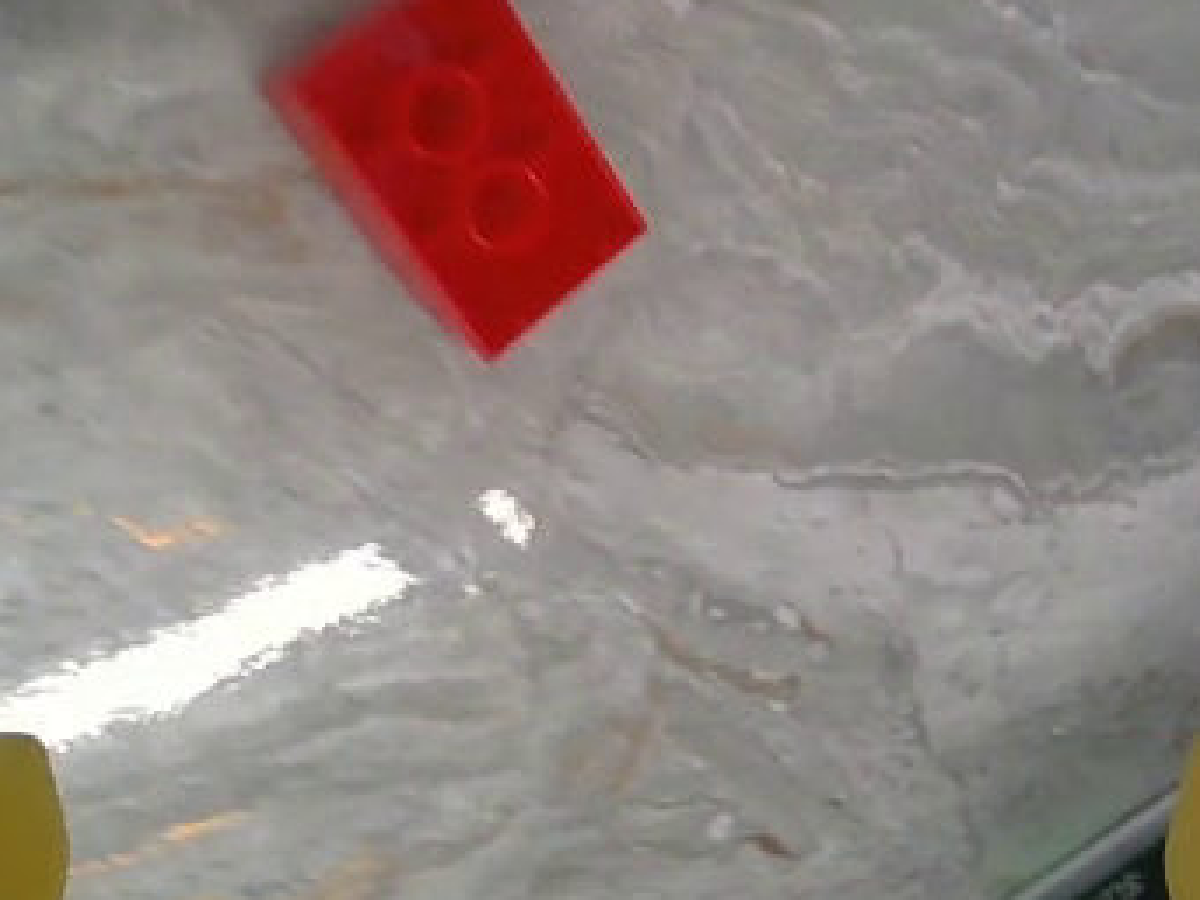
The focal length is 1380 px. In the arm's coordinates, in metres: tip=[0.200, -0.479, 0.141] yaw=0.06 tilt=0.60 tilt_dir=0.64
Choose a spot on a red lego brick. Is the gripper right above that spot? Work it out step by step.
Red lego brick: pixel (432, 113)
Going straight down, the gripper lands at: (196, 436)
Error right in the image ≈ 0.028 m
Error up in the image ≈ 0.046 m
Image right, in the arm's axes = (cos(yaw), sin(yaw)) = (cos(0.06), sin(0.06)) = (0.998, 0.060)
Image up, in the arm's axes = (-sin(yaw), cos(yaw)) = (-0.060, 0.998)
Move = error right × image right + error up × image up = 0.028 × (0.998, 0.060) + 0.046 × (-0.060, 0.998) = (0.025, 0.048) m
Goal = tip + move = (0.200, -0.479) + (0.025, 0.048) = (0.225, -0.431) m
Distance to move = √(0.025² + 0.048²) = 0.054 m
Lined up (within 0.02 m)? 0.054 ≥ 0.02, so no
